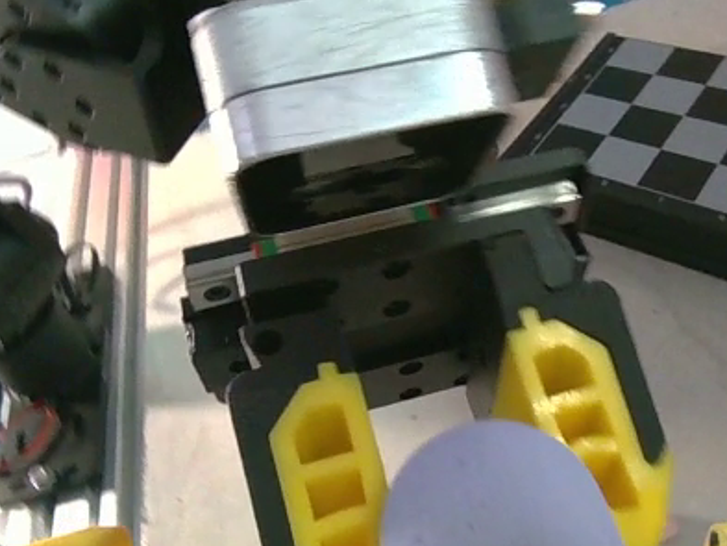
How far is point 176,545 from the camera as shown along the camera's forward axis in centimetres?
42.6

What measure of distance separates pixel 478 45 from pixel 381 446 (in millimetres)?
362

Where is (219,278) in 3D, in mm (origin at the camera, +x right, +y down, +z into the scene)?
(-32, 1, 162)

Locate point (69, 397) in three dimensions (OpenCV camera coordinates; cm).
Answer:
(-20.2, 8.6, 51.0)

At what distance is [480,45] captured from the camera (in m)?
0.102

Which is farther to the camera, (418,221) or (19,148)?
(19,148)

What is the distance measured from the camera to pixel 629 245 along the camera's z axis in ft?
1.615

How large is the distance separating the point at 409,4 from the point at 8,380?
0.469 m

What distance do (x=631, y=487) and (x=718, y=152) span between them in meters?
0.406

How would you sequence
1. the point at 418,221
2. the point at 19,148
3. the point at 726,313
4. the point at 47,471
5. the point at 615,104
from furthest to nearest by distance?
the point at 19,148
the point at 615,104
the point at 47,471
the point at 726,313
the point at 418,221

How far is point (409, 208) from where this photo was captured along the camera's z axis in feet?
0.533

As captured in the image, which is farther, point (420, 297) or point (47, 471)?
point (47, 471)

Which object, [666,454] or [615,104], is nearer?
[666,454]

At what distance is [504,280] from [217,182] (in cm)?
52.5

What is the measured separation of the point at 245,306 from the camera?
16.4cm

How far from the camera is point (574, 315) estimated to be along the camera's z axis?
0.155 meters

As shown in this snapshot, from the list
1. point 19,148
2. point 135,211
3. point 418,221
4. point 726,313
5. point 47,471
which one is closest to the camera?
point 418,221

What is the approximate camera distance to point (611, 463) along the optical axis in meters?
0.142

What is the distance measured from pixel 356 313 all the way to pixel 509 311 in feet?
0.124

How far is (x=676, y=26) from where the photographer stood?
0.653 meters

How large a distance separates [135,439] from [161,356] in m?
0.066

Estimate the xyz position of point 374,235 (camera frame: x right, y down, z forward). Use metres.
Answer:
(0.003, -0.008, 0.163)

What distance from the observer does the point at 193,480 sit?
0.453 m
